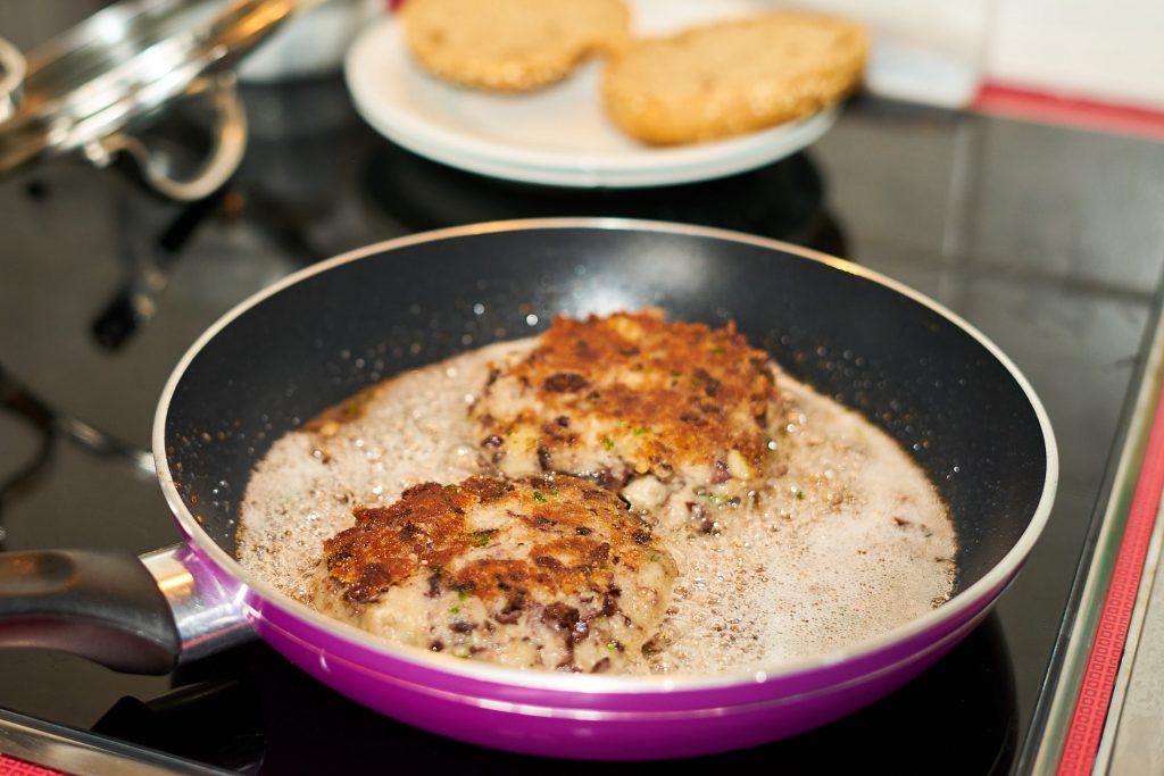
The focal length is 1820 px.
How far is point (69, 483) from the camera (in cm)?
64.2
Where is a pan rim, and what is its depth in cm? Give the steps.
Position in the image: (572, 678)
Edge pixels: (152, 448), (1047, 511)
Apparent size = sqrt((1047 - 152)^2 + (511 - 448)^2) = 897 px
Physical size: about 23.8 cm
Distance = focal length * physical size / apparent size = 1820 * 23.8 / 897 = 48.3 cm
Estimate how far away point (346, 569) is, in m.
0.527
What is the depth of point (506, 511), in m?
0.547
